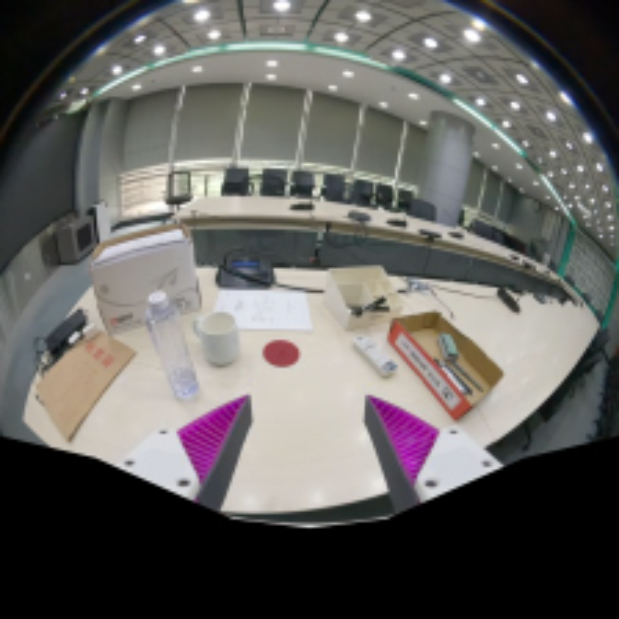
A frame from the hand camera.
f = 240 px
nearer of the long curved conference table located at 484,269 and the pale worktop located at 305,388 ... pale worktop
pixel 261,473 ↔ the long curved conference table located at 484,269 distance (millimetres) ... 4034
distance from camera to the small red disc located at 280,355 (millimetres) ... 585
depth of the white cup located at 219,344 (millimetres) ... 483
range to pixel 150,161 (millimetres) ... 3485
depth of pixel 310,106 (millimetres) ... 3948
